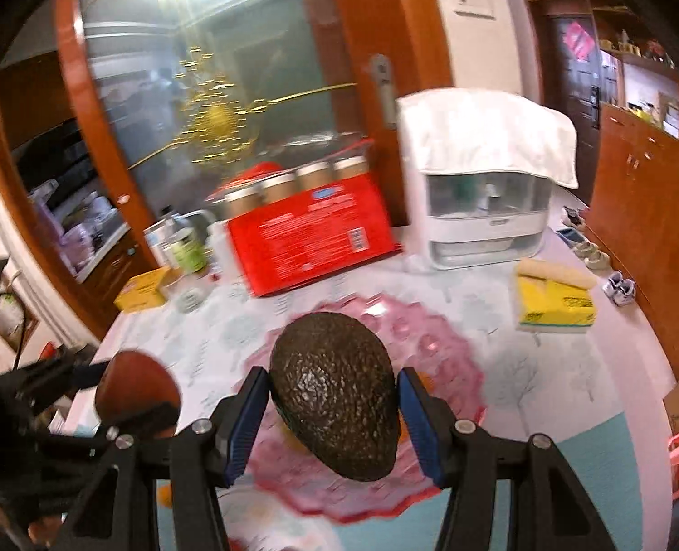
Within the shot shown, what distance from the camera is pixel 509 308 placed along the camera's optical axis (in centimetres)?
37.7

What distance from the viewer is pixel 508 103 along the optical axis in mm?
301

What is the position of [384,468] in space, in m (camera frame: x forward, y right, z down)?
(0.097, 0.020, 0.082)

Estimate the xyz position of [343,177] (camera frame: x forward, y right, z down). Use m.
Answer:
(0.467, 0.008, -0.173)

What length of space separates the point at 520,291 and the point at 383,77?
44.8 cm

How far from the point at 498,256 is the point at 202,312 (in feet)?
1.94

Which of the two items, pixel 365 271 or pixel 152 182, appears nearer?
pixel 365 271

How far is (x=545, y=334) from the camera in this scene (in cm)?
32.4

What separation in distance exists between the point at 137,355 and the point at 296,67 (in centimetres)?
57.7

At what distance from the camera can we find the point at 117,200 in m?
0.58

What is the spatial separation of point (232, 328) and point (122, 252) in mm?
1403

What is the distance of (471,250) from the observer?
446mm

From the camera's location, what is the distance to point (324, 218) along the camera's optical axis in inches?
18.39

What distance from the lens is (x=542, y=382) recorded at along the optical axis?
27.3 centimetres

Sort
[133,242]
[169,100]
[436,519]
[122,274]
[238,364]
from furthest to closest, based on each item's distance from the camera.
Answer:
[133,242]
[122,274]
[169,100]
[238,364]
[436,519]

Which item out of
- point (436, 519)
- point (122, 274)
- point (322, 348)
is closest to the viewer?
point (322, 348)

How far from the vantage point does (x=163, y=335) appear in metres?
0.49

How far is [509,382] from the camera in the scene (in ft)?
0.95

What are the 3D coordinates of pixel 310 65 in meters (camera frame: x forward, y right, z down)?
(0.447, -0.055, -0.436)

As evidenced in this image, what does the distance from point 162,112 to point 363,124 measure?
0.47 meters

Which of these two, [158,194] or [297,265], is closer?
[297,265]

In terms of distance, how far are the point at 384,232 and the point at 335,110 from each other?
0.929ft

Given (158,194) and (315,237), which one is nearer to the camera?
(315,237)
